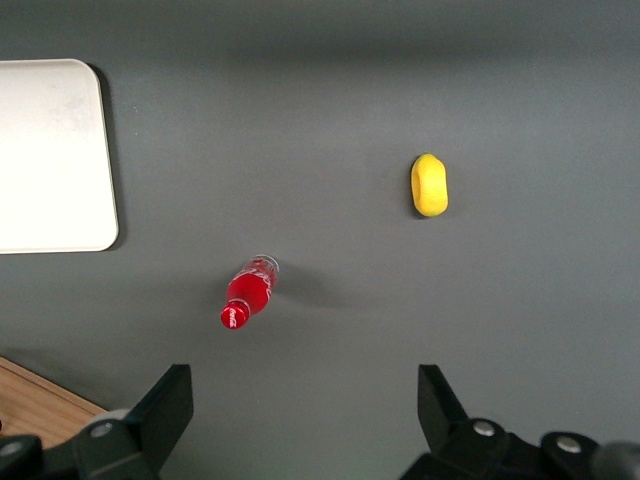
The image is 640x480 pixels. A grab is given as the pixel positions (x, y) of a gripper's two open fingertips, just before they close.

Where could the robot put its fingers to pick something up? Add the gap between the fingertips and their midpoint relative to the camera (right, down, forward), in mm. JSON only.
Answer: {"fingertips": [[405, 187], [448, 182]], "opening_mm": 60, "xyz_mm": [143, -78, 539]}

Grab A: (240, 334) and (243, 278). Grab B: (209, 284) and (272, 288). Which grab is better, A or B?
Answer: A

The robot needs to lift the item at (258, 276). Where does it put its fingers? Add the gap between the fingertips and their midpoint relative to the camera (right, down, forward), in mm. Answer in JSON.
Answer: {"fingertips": [[212, 299], [267, 310]], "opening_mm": 62, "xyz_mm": [-94, 72, 427]}

